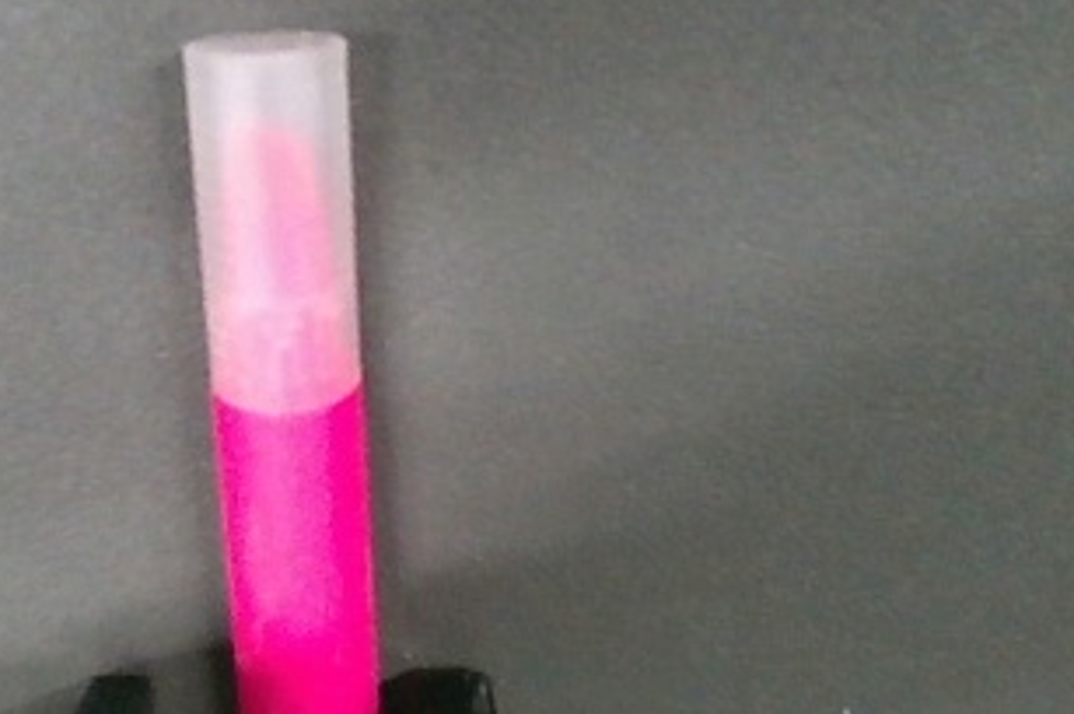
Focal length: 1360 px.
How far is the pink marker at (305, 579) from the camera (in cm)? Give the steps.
Physical size ≈ 1.6 cm
Endpoints: (226, 584), (376, 575)
Size in the image = sqrt((376 - 226)^2 + (584 - 575)^2) = 150 px
Depth = focal length * physical size / size in the image = 1360 * 1.6 / 150 = 14.5 cm
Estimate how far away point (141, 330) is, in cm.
14.7
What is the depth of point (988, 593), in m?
0.162
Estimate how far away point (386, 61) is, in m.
0.140
